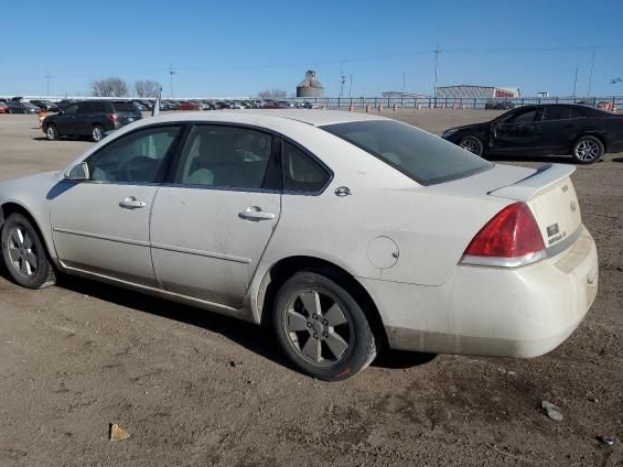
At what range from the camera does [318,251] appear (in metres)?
3.23

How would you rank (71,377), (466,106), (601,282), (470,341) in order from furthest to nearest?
(466,106) > (601,282) > (71,377) > (470,341)

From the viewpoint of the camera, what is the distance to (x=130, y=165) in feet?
14.1

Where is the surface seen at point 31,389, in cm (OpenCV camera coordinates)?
(-162, 90, 337)

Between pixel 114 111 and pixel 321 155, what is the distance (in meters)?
20.4

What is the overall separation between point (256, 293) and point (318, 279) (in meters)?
0.47

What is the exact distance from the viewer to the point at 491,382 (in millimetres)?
3478

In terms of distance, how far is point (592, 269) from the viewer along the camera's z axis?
3353 millimetres

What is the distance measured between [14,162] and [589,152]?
46.0 feet

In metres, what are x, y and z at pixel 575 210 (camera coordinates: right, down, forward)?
(1.56, -0.13, 3.55)

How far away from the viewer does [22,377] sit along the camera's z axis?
3512mm

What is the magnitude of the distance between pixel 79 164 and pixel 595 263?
3.65 meters

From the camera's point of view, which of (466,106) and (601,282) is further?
(466,106)

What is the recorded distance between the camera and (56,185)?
15.3 feet

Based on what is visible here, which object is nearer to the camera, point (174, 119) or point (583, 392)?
point (583, 392)

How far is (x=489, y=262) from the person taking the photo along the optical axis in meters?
2.84

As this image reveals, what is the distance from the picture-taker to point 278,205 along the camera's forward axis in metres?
3.43

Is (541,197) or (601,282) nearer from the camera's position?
(541,197)

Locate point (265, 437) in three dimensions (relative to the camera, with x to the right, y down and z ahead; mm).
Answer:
(-230, 1014, 2928)

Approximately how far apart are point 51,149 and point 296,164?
1774cm

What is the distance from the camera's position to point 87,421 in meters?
3.06

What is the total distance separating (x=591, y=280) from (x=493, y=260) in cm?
84

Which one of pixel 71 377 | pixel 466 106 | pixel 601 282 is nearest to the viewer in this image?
pixel 71 377
